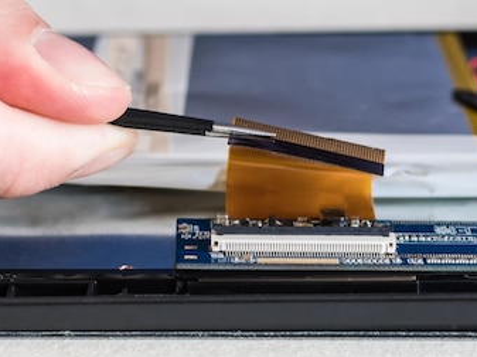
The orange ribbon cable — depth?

About 33.0 centimeters

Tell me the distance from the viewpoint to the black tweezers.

About 33.2 centimeters

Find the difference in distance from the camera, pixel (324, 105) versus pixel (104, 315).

About 7.5 centimeters

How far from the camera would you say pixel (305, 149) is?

About 33.1 centimeters

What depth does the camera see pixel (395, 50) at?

About 41.9 centimeters

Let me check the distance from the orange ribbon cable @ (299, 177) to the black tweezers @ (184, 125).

About 2.4 centimeters

